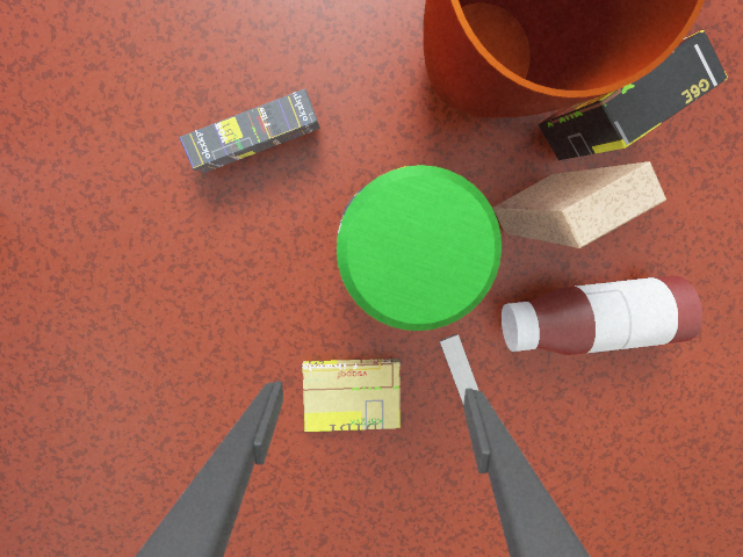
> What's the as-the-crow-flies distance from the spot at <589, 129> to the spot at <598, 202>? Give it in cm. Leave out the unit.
6.3
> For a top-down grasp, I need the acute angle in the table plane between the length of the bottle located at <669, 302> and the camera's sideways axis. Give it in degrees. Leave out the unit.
6
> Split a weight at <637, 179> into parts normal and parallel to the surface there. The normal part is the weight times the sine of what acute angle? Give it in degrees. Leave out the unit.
89
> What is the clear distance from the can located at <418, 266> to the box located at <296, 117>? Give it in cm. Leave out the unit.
4.4
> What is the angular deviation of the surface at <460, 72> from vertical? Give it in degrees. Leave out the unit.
3
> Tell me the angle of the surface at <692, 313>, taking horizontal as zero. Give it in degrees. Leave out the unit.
6
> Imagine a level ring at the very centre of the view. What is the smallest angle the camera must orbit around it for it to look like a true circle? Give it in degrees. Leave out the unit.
10
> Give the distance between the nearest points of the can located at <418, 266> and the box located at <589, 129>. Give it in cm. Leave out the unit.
8.1
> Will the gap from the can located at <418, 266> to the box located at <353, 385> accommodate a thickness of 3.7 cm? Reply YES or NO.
YES
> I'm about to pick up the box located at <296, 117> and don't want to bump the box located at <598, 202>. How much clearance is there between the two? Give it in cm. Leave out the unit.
12.0
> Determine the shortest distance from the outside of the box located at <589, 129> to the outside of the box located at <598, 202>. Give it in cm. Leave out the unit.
0.9
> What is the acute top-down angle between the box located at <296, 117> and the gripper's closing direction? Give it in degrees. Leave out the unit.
23
